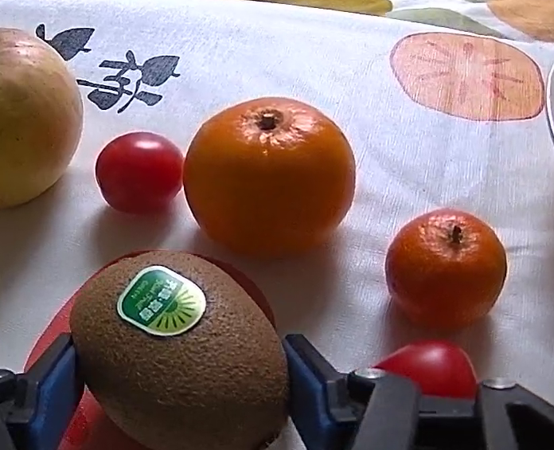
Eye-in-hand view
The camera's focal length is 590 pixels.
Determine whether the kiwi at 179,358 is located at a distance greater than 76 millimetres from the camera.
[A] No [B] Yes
[B]
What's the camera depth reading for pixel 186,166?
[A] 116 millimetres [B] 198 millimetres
[B]
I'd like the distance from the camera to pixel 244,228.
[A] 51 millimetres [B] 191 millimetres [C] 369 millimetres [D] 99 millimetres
[B]
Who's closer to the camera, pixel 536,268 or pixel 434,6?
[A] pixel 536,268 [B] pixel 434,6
[A]
